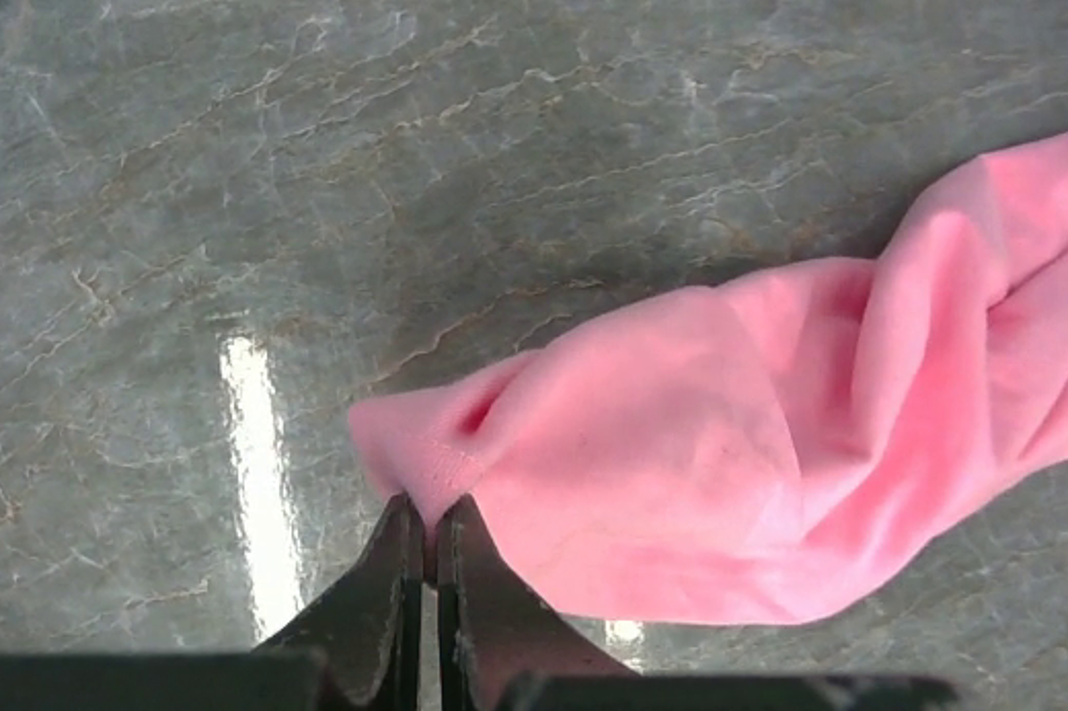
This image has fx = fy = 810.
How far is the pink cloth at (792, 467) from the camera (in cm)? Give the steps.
True span: about 12.2 cm
Edges: (721, 286), (847, 605)
Span in the image = sqrt((847 - 721)^2 + (605 - 286)^2) = 343 px
Depth = focal length * true span / span in the image = 810 * 12.2 / 343 = 28.8 cm
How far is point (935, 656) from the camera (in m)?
0.36
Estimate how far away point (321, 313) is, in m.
0.32
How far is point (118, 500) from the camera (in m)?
0.32
